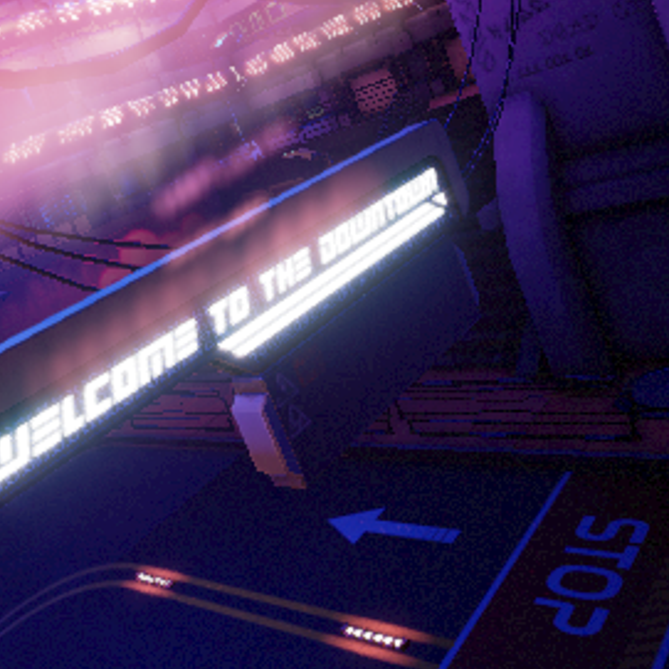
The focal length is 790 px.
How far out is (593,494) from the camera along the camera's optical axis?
1474 centimetres

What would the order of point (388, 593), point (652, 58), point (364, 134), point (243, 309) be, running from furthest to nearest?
point (364, 134) → point (652, 58) → point (388, 593) → point (243, 309)

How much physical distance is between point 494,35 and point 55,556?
15762 millimetres

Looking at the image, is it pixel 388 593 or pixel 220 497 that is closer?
pixel 388 593

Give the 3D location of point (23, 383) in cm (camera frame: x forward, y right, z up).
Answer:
(374, -152, -23)

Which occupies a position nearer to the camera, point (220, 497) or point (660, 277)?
point (660, 277)

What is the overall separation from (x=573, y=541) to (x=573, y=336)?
491cm

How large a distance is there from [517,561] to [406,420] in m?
5.88

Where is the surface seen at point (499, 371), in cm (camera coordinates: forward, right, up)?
(2007, 379, -70)

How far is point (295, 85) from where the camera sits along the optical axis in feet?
119

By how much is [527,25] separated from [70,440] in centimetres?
1521

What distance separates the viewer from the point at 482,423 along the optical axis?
17239 mm

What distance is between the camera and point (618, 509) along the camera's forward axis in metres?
14.2

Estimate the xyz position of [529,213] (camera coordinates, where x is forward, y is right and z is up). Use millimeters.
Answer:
(16796, 3898, 2609)

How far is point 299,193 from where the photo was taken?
536 cm

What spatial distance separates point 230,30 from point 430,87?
9.40m

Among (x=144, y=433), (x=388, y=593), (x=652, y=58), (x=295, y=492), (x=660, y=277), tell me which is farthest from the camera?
(x=144, y=433)

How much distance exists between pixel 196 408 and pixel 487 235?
10294 millimetres

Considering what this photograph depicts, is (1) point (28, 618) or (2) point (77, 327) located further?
(1) point (28, 618)

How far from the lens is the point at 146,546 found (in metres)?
18.3

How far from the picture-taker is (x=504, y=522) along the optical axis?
14.8m

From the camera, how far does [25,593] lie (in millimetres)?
18165

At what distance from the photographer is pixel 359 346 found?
18.6 ft
